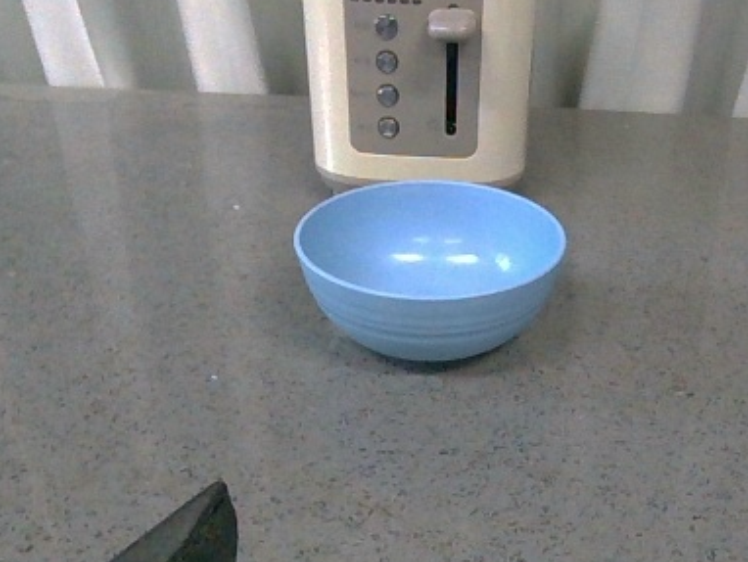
Side of the blue bowl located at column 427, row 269 with respect to the end effector: left or right? Return JSON.
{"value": "left"}

Looking at this photo, what's the depth of the blue bowl? Use cm. Return JSON.
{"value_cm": 45.4}

